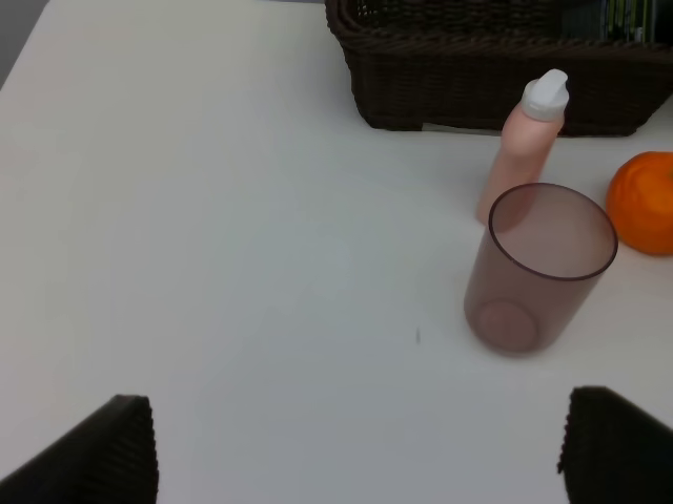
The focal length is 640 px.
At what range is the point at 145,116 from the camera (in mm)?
521

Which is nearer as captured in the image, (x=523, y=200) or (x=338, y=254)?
(x=523, y=200)

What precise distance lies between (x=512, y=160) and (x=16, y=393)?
0.340 m

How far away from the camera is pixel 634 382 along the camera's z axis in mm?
405

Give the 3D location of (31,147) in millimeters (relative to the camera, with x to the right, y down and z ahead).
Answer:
(-238, -84, 493)

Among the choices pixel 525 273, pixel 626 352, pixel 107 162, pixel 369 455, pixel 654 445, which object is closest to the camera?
pixel 654 445

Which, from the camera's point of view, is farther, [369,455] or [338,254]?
[338,254]

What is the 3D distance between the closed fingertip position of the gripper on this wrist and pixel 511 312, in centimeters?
26.1

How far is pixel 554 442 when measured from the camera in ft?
1.246

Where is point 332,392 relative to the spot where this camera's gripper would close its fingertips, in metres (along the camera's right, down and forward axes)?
(-0.009, 0.053, 0.267)

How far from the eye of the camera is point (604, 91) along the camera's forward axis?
18.90 inches

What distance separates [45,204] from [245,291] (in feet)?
0.535

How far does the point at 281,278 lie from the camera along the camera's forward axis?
437 millimetres

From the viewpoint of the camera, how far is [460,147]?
522 millimetres

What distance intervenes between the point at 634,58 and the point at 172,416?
0.383m

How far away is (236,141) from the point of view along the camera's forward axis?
511 millimetres

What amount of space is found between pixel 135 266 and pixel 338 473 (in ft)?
0.641

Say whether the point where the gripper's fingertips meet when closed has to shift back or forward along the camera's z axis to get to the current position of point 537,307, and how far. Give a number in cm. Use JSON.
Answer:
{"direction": "forward", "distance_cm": 22.7}

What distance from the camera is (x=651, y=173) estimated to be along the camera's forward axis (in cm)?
43.9

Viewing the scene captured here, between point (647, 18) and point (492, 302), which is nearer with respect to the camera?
point (492, 302)

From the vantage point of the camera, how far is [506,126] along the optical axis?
0.419 m

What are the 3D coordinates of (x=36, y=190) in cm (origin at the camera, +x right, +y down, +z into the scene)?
(-22.3, -4.8, 46.9)

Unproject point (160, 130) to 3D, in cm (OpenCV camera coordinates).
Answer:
(-14.5, -10.1, 51.2)

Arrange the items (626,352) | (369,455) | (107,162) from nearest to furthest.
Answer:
(369,455), (626,352), (107,162)

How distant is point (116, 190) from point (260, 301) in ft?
0.477

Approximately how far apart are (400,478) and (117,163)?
12.22 inches

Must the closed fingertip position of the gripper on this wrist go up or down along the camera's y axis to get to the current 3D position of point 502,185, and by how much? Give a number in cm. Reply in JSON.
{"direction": "up", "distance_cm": 8.0}
